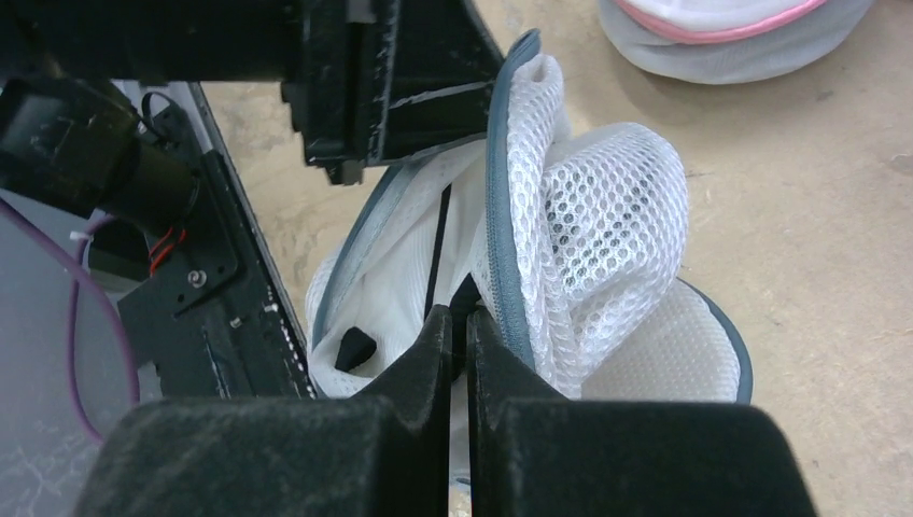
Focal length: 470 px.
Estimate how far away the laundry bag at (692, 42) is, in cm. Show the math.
True span ~ 12.7 cm
Opposite edges: (610, 42), (842, 42)
Apparent span = 842 - 610 = 232 px
Depth = focal length * true span / apparent span = 470 * 12.7 / 232 = 25.7 cm
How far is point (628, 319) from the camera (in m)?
0.14
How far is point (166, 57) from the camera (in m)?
0.12
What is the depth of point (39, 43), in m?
0.10
